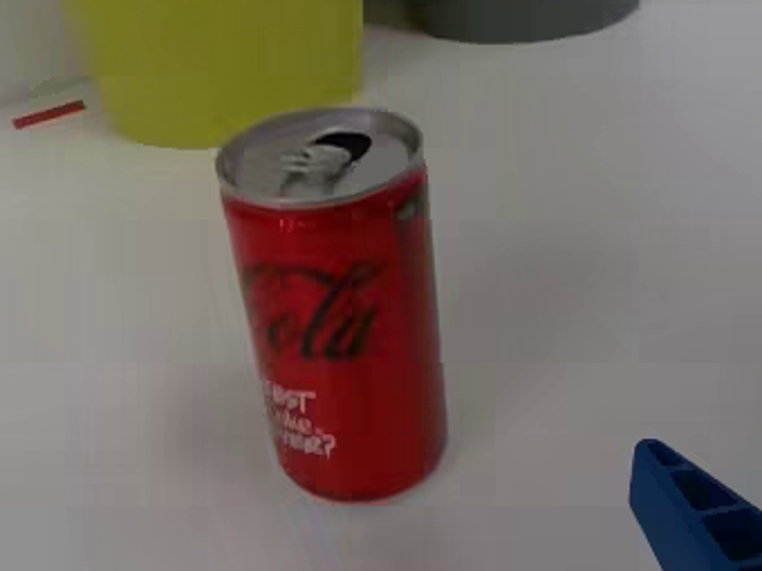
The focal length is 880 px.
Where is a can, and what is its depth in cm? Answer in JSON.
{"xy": [335, 310], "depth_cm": 21.5}
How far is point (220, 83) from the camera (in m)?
0.465
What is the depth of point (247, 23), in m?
0.448
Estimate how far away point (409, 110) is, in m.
0.488
